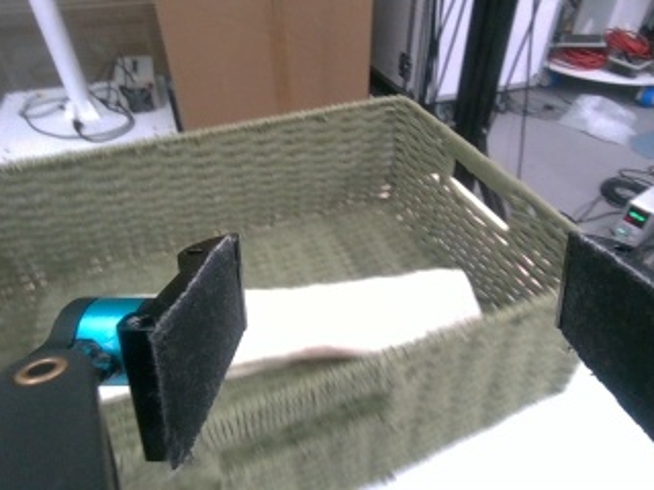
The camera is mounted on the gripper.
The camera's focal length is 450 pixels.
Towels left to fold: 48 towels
Q: The spot at (393, 337) or the basket wall seen at (383, 388): which one is farther away from the camera?
A: the spot at (393, 337)
Q: The spot at (458, 356) is how far from the camera?
A: 8.6 inches
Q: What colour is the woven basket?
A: The woven basket is a muted olive green.
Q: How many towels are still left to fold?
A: There are 48 towels left to fold.
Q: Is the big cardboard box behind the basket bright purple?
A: No, the cardboard box behind the basket is brown.
Q: Find the distance between the cloth seen at (352, 311) and the camera.
A: 13.3 inches
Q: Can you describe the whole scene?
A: A woven basket sits on a white surface with a folded piece of white material inside it, and two dark gripper fingers reach in from the sides. Behind it are a large cardboard box, a white pole on a white surface and some black stands. On the right, the floor of the room has cables and a crumpled clear or white plastic-looking item on it.
